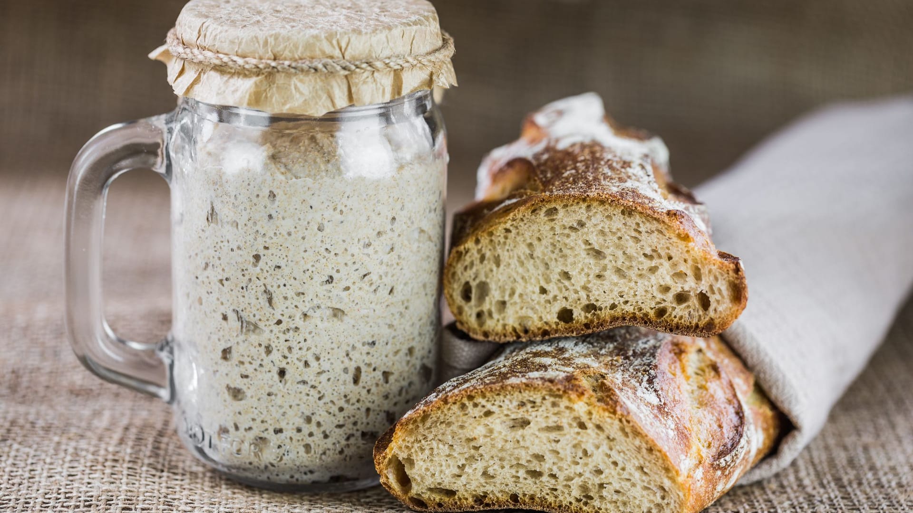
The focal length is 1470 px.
width of the second bread half near [586, 238] in scene: 8.4 cm.
length (the jar handle near [89, 254]): 7.6 cm.
the twine tied around jar near [308, 64] maximum length: 7.5 cm.
the twine tied around jar near [308, 64] ↔ the glass mason jar near [276, 280] distance: 6.3 cm.
